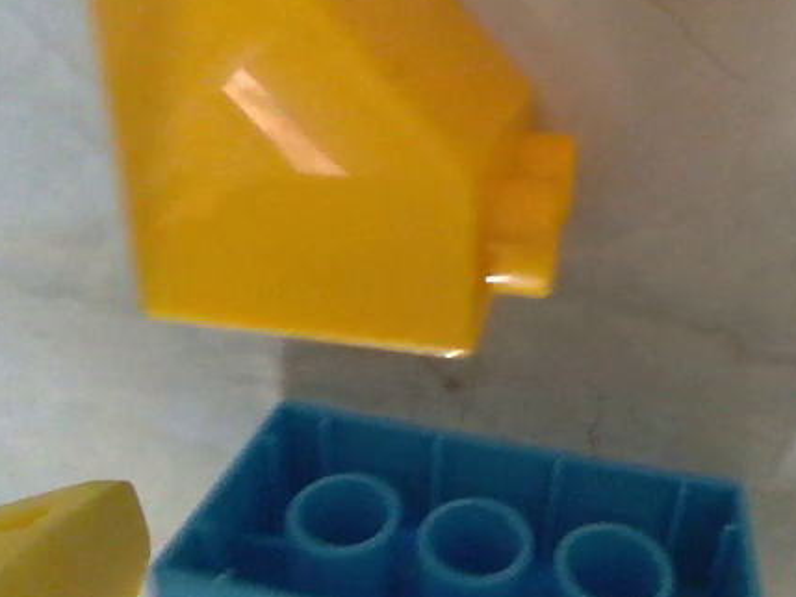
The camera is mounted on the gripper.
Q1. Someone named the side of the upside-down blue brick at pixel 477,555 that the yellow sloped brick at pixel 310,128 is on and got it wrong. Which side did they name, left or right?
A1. Right.

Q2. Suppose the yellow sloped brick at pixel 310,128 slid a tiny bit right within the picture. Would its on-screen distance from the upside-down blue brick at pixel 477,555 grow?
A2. No.

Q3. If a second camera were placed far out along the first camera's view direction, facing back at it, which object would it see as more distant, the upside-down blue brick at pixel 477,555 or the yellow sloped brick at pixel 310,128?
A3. The yellow sloped brick.

